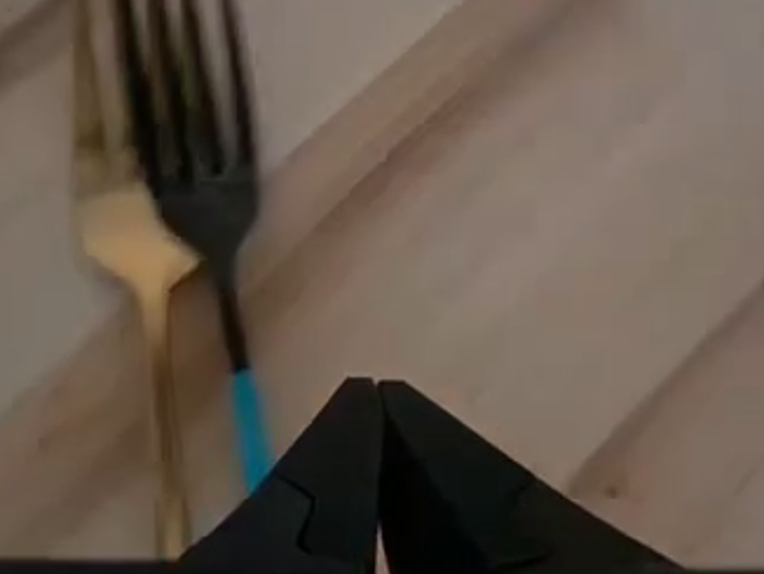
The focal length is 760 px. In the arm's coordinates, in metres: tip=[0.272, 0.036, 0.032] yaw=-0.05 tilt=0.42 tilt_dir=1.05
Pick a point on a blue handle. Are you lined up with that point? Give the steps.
Blue handle: pixel (249, 427)
Spot straight below the gripper: (324, 390)
Gap right in the picture ≈ -0.016 m
Gap up in the picture ≈ -0.007 m
Picture right, in the arm's axes = (cos(yaw), sin(yaw)) = (cos(-0.05), sin(-0.05)) = (0.999, -0.050)
Picture up, in the arm's axes = (-sin(yaw), cos(yaw)) = (0.050, 0.999)
Move = gap right × picture right + gap up × picture up = -0.016 × (0.999, -0.050) + (-0.007) × (0.050, 0.999) = (-0.016, -0.006) m
Target = tip + move = (0.272, 0.036) + (-0.016, -0.006) = (0.256, 0.030) m
Length of the move = √((-0.016)² + (-0.006)²) = 0.017 m
Lined up (within 0.02 m)? 0.017 < 0.02, so yes
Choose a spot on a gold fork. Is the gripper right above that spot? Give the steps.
Gold fork: pixel (134, 235)
Spot straight below the gripper: (324, 390)
Gap right in the picture ≈ -0.037 m
Gap up in the picture ≈ 0.030 m
Picture right, in the arm's axes = (cos(yaw), sin(yaw)) = (cos(-0.05), sin(-0.05)) = (0.999, -0.050)
Picture up, in the arm's axes = (-sin(yaw), cos(yaw)) = (0.050, 0.999)
Move = gap right × picture right + gap up × picture up = -0.037 × (0.999, -0.050) + 0.030 × (0.050, 0.999) = (-0.035, 0.032) m
Target = tip + move = (0.272, 0.036) + (-0.035, 0.032) = (0.237, 0.068) m
Length of the move = √((-0.035)² + 0.032²) = 0.047 m
Lined up (within 0.02 m)? 0.047 ≥ 0.02, so no
